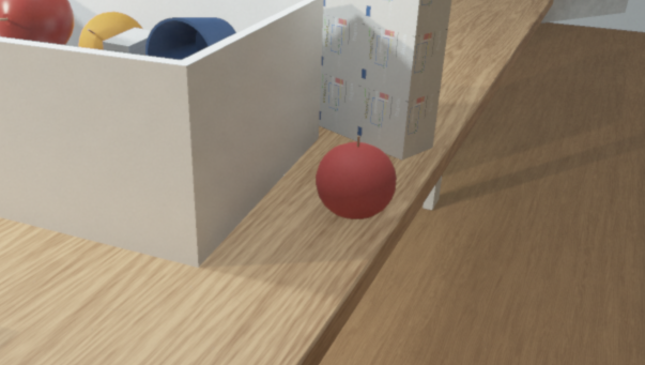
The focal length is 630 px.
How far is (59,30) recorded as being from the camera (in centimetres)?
60.7

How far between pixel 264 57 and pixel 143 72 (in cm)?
14.3

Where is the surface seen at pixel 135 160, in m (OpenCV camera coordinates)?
(-0.147, -0.018, 0.484)

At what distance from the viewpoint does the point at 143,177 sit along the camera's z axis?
0.49 metres

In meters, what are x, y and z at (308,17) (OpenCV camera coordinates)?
(-0.015, -0.172, 0.655)

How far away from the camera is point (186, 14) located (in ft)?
2.44

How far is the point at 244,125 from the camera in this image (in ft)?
1.80

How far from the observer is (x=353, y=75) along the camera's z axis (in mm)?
732

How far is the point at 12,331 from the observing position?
0.43 m

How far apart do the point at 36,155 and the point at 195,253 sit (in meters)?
0.16

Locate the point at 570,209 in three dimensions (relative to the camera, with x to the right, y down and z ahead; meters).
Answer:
(0.802, 0.087, 2.095)

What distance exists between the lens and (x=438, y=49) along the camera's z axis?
27.10 inches

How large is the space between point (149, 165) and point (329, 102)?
0.34 meters

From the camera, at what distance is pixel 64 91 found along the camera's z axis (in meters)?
0.48

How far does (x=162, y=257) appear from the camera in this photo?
51.9 cm
